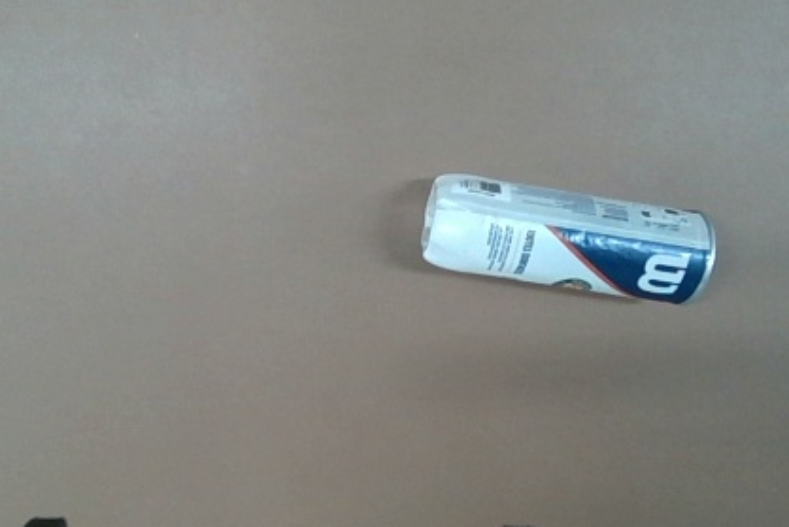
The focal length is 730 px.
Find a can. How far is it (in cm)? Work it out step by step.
Pixel: (495, 227)
Edge pixels: (424, 217), (714, 262)
Span in the image = sqrt((714 - 424)^2 + (262 - 217)^2) = 293 px
Physical span: about 21.8 cm
Depth = focal length * physical span / span in the image = 730 * 21.8 / 293 = 54.3 cm
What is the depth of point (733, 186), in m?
0.603
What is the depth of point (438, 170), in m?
0.607
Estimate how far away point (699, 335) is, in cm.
62.6
